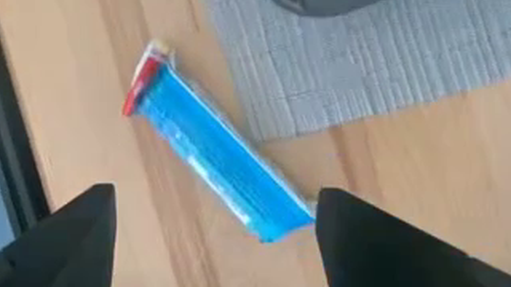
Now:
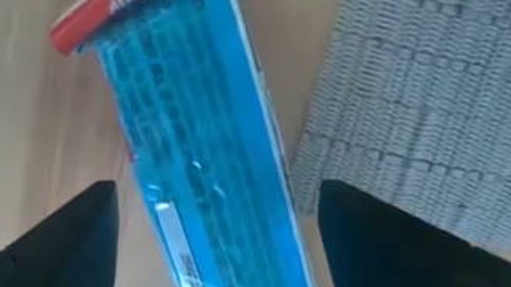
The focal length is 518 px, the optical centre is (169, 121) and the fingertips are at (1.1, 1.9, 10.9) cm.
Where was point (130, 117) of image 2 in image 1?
[160, 128]
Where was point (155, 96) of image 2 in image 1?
[163, 116]
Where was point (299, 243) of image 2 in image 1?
[253, 156]
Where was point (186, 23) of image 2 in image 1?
[160, 87]
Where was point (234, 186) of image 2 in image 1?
[210, 139]
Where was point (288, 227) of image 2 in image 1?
[242, 149]
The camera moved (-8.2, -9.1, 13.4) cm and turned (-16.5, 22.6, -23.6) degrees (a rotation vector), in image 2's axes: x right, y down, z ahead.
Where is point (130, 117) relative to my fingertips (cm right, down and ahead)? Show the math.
In image 1: (160, 128)
Lens distortion: small
Corrected for the turn = (160, 128) rotated by (16.5, -22.6, 23.6) degrees = (-26, -80)
Shift in y = -80 − 117 = -197 px
Pixels from centre = -80 − 121 = -201 px
Depth = (focal length × move down − pixels from centre × move ahead) / shift = (518 × (-9.1) − (-201) × 13.4) / (-197) = (-4713.8 − (-2693.4)) / (-197) = -2020.4 / (-197) = 10.3 cm
Right of the camera = (x − centre x) × depth / focal length = (130 − 169) × 10.3 / 518 = -0.8 cm
Down from the camera = (y − centre y) × depth / focal length = (117 − 121) × 10.3 / 518 = -0.1 cm
Offset = (right, down, depth) − fingertips = (-0.8, -0.1, 10.3) − (1.1, 1.9, 10.9) = (-1.9, -2.0, -0.6) cm
Would closing now pinch that exact spot? no
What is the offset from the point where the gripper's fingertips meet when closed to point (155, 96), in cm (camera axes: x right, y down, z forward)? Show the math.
In image 1: (163, 116)
Lens distortion: small
Corrected for the turn = (163, 116) rotated by (16.5, -22.6, 23.6) degrees = (-18, -91)
Shift in y = -91 − 96 = -187 px
Pixels from centre = -91 − 121 = -212 px
Depth = (focal length × move down − pixels from centre × move ahead) / shift = (518 × (-9.1) − (-212) × 13.4) / (-187) = (-4713.8 − (-2840.8)) / (-187) = -1873 / (-187) = 10.0 cm
Right of the camera = (x − centre x) × depth / focal length = (155 − 169) × 10.0 / 518 = -0.3 cm
Down from the camera = (y − centre y) × depth / focal length = (96 − 121) × 10.0 / 518 = -0.5 cm
Offset = (right, down, depth) − fingertips = (-0.3, -0.5, 10.0) − (1.1, 1.9, 10.9) = (-1.4, -2.4, -0.9) cm
Would closing now pinch that exact spot? no
